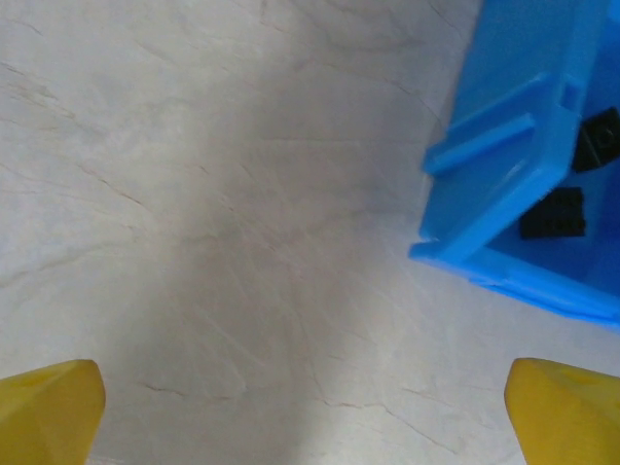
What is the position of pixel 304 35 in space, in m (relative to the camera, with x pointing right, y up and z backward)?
(-0.003, 0.123, -0.249)

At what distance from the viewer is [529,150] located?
0.161 metres

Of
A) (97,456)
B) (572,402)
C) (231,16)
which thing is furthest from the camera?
(231,16)

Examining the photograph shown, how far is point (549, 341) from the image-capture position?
275mm

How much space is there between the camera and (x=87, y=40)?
0.221m

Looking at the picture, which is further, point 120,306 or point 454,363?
point 454,363

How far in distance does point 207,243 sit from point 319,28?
15.1 cm

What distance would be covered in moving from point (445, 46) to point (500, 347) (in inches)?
7.98

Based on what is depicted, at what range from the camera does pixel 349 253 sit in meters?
0.247

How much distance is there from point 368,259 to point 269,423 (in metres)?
0.111

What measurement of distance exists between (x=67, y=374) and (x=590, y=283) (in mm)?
314

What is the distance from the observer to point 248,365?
9.01 inches

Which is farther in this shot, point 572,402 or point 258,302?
point 258,302

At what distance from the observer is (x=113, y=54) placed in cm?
22.3

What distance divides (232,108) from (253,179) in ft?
0.144

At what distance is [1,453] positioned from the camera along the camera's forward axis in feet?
0.207

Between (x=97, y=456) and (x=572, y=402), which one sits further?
(x=97, y=456)

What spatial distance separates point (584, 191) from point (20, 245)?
0.356 m

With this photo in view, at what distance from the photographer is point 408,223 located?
257 mm

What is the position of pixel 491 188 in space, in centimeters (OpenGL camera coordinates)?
(7.9, 1.9, -17.7)

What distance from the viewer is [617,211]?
286 mm

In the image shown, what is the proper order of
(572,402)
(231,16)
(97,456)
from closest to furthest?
(572,402)
(97,456)
(231,16)

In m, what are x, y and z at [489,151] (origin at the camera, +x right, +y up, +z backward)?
(0.087, 0.039, -0.196)
